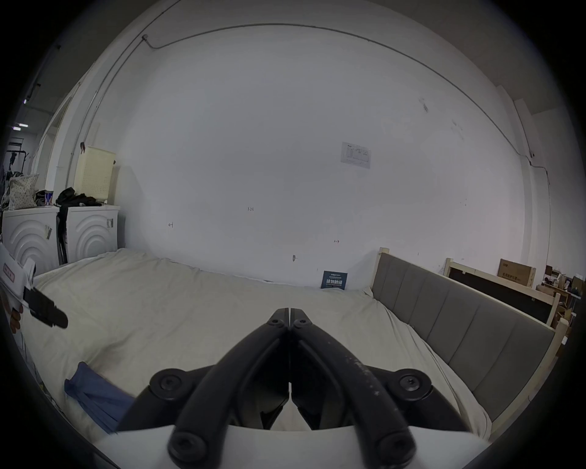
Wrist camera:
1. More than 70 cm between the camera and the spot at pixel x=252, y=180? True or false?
True.
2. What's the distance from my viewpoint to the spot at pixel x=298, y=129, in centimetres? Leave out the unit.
109
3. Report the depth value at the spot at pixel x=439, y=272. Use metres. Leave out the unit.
1.20
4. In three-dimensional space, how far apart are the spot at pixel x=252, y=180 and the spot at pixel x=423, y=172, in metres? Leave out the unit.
1.37
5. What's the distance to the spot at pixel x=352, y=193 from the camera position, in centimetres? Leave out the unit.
114
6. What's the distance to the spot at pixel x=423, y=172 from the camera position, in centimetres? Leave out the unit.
112
